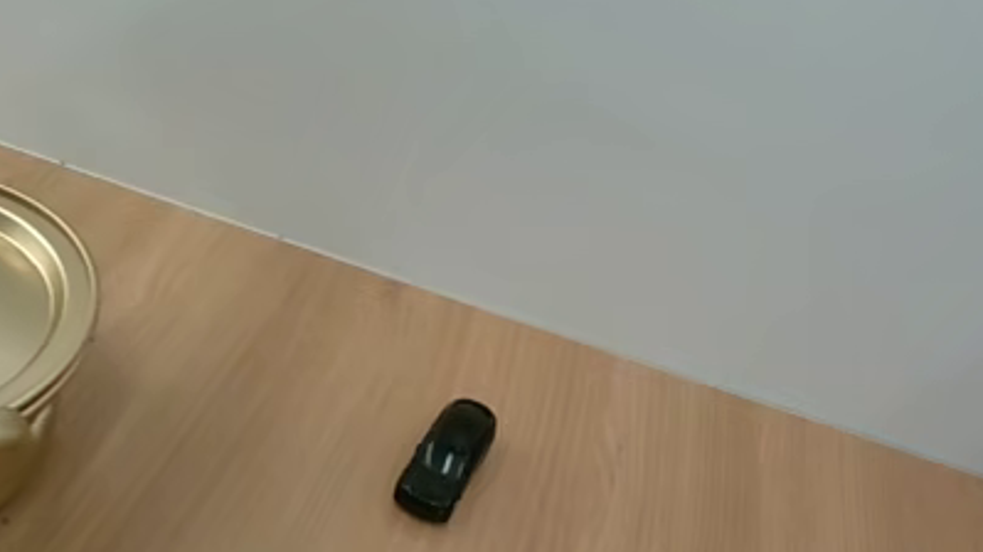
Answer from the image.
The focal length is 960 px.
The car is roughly 2.7 centimetres across.
